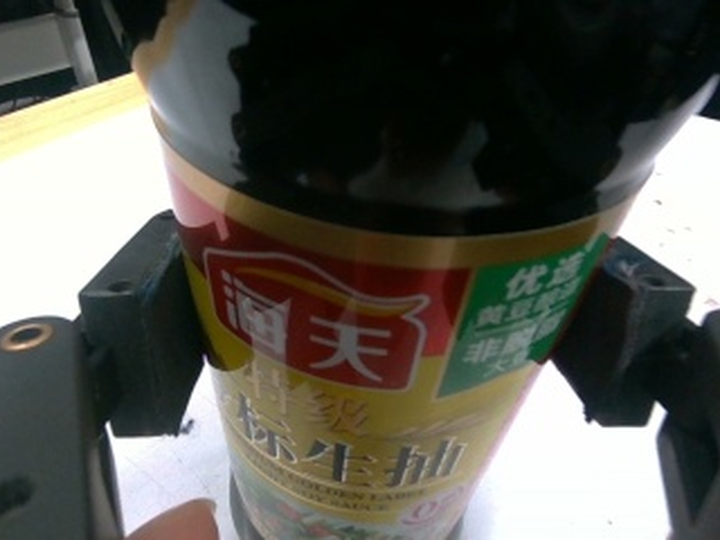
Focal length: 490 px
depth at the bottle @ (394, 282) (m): 0.057
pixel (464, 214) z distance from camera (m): 0.052
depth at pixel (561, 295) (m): 0.066
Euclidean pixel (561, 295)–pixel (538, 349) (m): 0.011
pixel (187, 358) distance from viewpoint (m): 0.087
